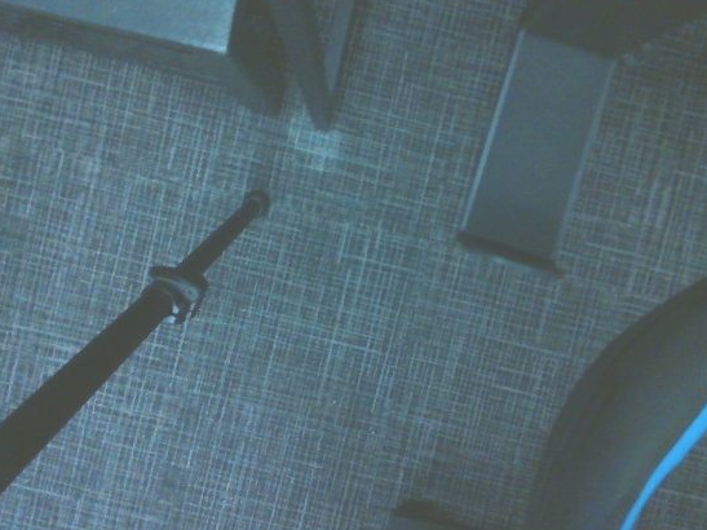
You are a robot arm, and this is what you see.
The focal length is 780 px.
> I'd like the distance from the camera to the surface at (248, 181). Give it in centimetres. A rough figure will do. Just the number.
83
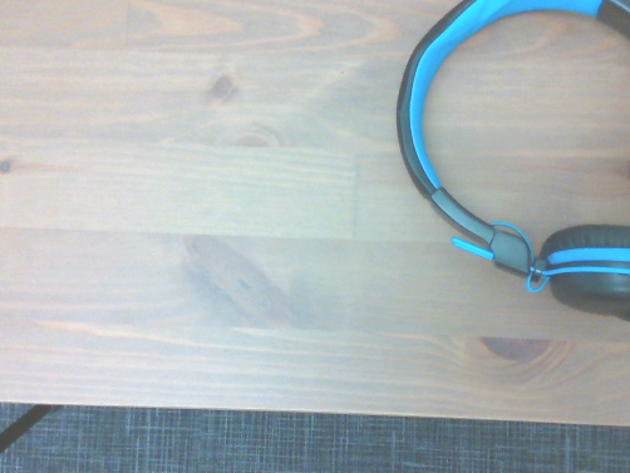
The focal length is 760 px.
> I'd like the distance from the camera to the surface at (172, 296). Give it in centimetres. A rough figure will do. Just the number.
38
